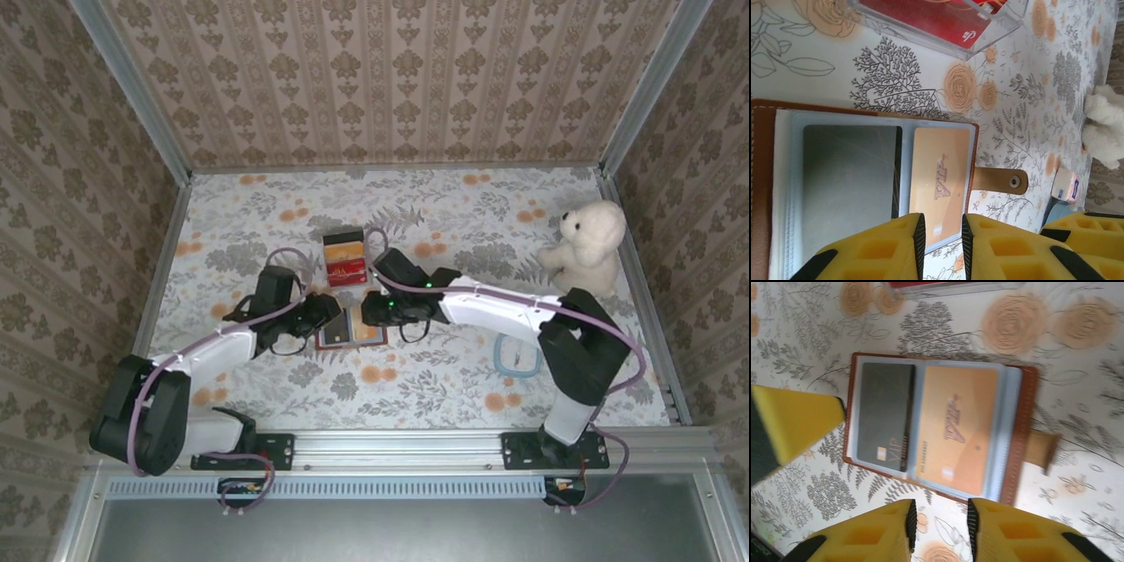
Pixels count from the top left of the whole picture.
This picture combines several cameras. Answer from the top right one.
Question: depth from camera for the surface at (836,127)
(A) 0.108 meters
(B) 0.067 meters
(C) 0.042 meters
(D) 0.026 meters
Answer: (A)

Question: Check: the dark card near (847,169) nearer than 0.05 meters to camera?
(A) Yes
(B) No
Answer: (B)

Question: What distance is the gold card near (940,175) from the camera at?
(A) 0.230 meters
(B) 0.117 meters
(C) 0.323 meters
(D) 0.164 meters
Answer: (D)

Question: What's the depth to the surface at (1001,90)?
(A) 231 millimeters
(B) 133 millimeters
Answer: (A)

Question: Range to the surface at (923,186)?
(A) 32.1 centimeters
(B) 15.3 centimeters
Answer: (B)

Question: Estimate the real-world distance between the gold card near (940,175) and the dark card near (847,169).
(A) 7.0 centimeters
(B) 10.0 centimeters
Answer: (A)

